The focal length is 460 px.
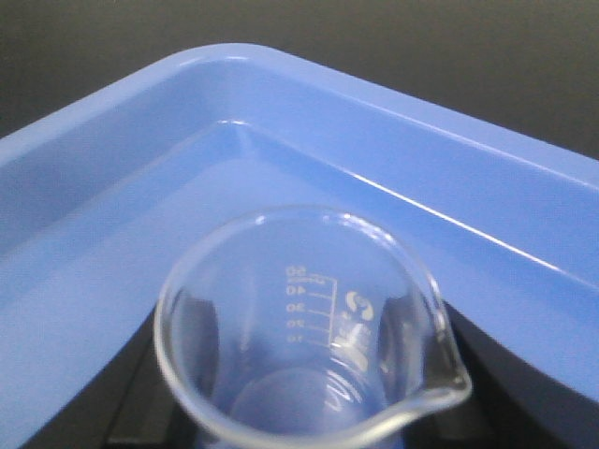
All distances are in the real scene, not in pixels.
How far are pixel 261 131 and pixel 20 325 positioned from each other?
0.118 meters

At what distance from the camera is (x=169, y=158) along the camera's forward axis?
0.201 metres

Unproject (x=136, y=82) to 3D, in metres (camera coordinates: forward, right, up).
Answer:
(0.189, -0.067, 0.052)

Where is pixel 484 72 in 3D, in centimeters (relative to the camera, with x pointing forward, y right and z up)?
(25.1, 9.8, 7.4)

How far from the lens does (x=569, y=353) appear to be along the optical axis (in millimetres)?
136

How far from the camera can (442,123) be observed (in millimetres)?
162

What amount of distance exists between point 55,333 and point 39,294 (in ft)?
0.060

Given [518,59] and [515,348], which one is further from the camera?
[518,59]

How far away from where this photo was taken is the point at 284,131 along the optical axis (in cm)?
20.3

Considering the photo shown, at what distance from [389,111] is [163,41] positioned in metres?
0.188

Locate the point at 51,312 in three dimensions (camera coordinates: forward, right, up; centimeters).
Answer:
(15.1, -8.0, -3.3)

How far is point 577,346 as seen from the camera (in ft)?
0.450

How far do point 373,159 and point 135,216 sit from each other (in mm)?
95

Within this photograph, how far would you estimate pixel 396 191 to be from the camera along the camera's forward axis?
0.179 metres

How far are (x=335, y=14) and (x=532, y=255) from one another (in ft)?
0.727

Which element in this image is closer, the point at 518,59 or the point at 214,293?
the point at 214,293

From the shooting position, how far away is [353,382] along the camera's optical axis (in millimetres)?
126

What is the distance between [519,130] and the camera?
0.711 ft

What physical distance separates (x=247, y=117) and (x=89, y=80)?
11.1 cm

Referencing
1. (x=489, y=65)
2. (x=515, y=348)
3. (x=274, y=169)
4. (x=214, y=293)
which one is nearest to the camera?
(x=214, y=293)

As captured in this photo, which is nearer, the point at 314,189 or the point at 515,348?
the point at 515,348

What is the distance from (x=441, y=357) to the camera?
0.287 feet

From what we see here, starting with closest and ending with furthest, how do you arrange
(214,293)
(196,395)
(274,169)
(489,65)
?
1. (196,395)
2. (214,293)
3. (274,169)
4. (489,65)
